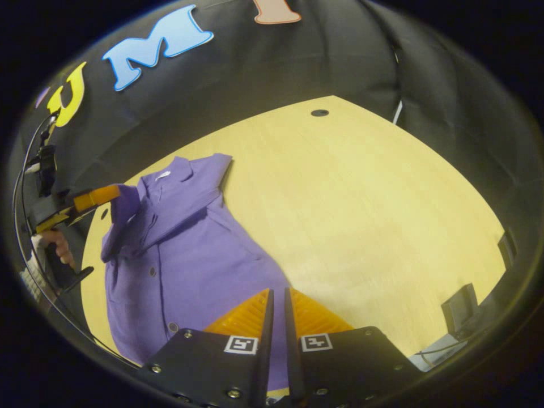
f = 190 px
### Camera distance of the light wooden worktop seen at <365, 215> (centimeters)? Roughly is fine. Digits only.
25

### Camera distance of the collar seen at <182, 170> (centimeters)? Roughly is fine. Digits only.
45

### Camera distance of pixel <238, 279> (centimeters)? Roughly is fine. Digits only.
23

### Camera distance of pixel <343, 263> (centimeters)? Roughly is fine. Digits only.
21

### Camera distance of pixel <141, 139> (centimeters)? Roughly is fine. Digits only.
52

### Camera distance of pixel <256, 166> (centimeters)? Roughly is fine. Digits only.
40

